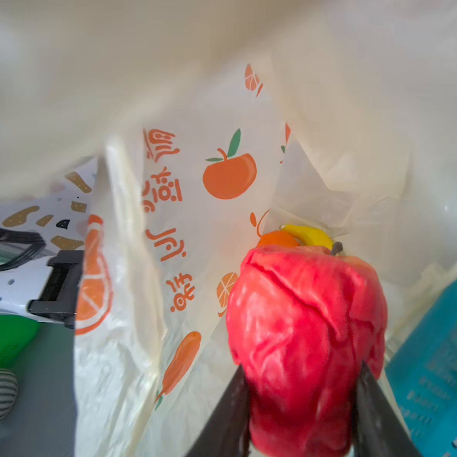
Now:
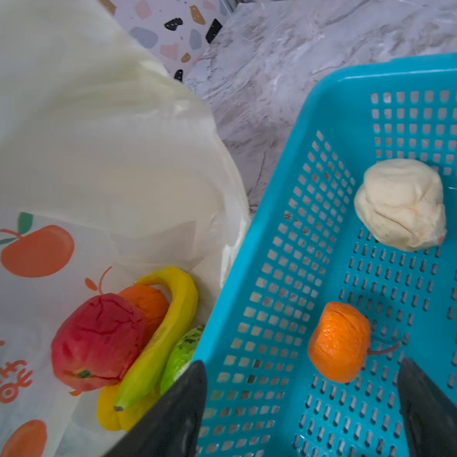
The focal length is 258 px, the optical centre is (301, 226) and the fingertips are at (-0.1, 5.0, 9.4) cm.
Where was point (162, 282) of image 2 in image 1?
[305, 238]
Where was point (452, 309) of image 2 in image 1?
out of view
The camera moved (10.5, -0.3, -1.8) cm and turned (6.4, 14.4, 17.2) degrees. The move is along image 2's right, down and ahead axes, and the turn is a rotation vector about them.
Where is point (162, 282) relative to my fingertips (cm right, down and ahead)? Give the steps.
Match in image 1: (305, 238)
Lens distortion: small
With the camera's turn undone = (305, 238) rotated by (-6.4, -14.4, -17.2) degrees = (248, 276)
Parallax in x = 248 - 162 = 86 px
Pixels from centre = 248 - 301 = -53 px
Depth = (focal length * move right - pixels from centre * move ahead) / parallax = (258 * 10.5 - (-53) * (-1.8)) / 86 = (2709 - 95.4) / 86 = 2613.6 / 86 = 30.4 cm
Right of the camera ≈ -16.4 cm
Down from the camera ≈ 6.2 cm
From the fingertips = (right, down, depth) - fingertips = (-16.4, 6.2, 30.4) - (-0.1, 5.0, 9.4) = (-16.3, 1.2, 21.0) cm
Is that point where the fingertips would close? no
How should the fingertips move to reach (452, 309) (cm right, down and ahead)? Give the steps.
Match in image 1: out of view, so can't triangulate
Depth by eye ≈ 21.2 cm
Right of the camera ≈ 12.4 cm
Down from the camera ≈ 6.5 cm
From the fingertips = (right, down, depth) - fingertips = (12.4, 6.5, 21.2) - (-0.1, 5.0, 9.4) = (12.5, 1.5, 11.8) cm
Is that point where the fingertips would close? no
